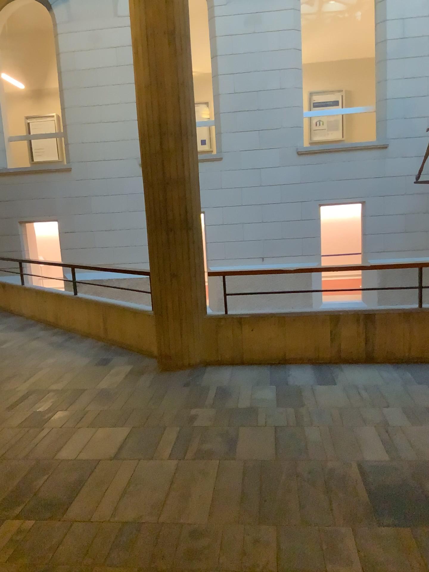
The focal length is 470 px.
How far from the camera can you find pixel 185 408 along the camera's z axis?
369 centimetres

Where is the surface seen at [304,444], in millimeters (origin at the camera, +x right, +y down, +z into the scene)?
(576, 1051, 3027)

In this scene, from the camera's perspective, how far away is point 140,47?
4211 mm

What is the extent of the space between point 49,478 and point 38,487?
3.7 inches

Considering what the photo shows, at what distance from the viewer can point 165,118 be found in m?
4.32

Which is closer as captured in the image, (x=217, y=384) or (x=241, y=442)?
(x=241, y=442)

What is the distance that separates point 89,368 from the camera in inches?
188

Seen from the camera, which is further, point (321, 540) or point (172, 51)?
point (172, 51)

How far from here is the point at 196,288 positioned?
4.60 meters

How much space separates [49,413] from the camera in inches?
147

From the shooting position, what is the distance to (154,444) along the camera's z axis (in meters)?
3.14

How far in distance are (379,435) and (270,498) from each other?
100 cm

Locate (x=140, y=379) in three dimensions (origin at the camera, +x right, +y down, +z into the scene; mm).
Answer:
(-679, 933, 4426)

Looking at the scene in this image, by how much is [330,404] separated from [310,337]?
41.7 inches

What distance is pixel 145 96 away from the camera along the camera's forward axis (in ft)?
14.0

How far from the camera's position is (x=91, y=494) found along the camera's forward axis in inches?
103

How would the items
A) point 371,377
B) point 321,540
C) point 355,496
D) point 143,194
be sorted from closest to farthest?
point 321,540 < point 355,496 < point 371,377 < point 143,194

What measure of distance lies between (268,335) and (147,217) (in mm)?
1626

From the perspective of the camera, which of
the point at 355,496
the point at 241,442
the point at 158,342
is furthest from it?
the point at 158,342

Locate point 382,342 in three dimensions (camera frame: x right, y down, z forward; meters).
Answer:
(1.61, 0.59, 4.53)

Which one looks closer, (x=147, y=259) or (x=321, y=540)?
(x=321, y=540)

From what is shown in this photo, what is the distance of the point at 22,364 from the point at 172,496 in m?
2.98

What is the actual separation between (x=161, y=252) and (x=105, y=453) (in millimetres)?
2005
